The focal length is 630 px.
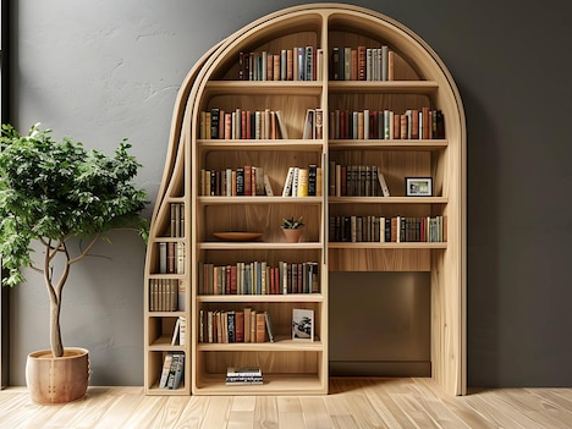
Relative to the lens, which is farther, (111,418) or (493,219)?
(493,219)

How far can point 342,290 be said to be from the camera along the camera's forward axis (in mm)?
4351

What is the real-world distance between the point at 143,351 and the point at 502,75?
302 centimetres

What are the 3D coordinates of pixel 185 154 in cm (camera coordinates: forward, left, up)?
(398, 64, 38)

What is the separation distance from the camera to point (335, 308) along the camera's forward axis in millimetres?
4345

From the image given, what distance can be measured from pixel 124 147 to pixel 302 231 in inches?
49.0

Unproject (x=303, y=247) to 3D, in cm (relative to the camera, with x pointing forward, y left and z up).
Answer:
(397, -11, -21)

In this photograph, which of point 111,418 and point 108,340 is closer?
point 111,418

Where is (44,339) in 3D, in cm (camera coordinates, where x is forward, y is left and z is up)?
(416, 161, -83)

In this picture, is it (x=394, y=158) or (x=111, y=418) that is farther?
(x=394, y=158)

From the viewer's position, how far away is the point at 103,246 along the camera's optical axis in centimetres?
418

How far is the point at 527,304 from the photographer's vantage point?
14.1ft

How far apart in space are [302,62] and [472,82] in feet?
3.81

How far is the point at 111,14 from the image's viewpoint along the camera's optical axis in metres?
4.21

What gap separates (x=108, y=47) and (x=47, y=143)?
3.05ft

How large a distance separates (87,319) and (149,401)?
0.75 m

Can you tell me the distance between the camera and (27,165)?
3453mm

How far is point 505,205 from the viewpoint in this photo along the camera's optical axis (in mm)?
4281

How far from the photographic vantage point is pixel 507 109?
4.29 meters

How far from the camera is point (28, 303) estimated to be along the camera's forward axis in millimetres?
4160

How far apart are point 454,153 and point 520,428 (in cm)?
166
